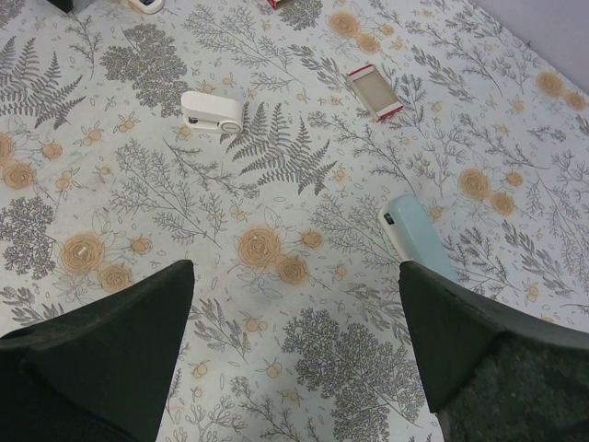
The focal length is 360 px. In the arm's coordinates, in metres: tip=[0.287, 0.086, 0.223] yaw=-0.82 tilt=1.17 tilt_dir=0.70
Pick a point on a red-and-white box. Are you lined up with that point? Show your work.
Red-and-white box: pixel (375, 92)
Going straight down, the gripper lands at: (270, 308)
Error right in the picture ~ 0.121 m
Error up in the picture ~ 0.259 m
Picture right, in the arm's axes = (cos(yaw), sin(yaw)) = (cos(-0.82), sin(-0.82)) = (0.682, -0.731)
Picture up, in the arm's axes = (-sin(yaw), cos(yaw)) = (0.731, 0.682)
Move = error right * picture right + error up * picture up = 0.121 * (0.682, -0.731) + 0.259 * (0.731, 0.682) = (0.272, 0.088) m
Goal = tip + move = (0.287, 0.086) + (0.272, 0.088) = (0.559, 0.174) m
Length of the move = sqrt(0.272**2 + 0.088**2) = 0.286 m
Lined up (within 0.02 m)? 0.286 >= 0.02, so no
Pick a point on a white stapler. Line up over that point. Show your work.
White stapler: pixel (207, 112)
Going straight down, the gripper lands at: (270, 308)
Error right in the picture ~ -0.071 m
Error up in the picture ~ 0.192 m
Picture right, in the arm's axes = (cos(yaw), sin(yaw)) = (cos(-0.82), sin(-0.82)) = (0.682, -0.731)
Picture up, in the arm's axes = (-sin(yaw), cos(yaw)) = (0.731, 0.682)
Move = error right * picture right + error up * picture up = -0.071 * (0.682, -0.731) + 0.192 * (0.731, 0.682) = (0.092, 0.183) m
Goal = tip + move = (0.287, 0.086) + (0.092, 0.183) = (0.379, 0.269) m
Length of the move = sqrt(0.092**2 + 0.183**2) = 0.205 m
Lined up before moving (within 0.02 m)? 0.205 >= 0.02, so no
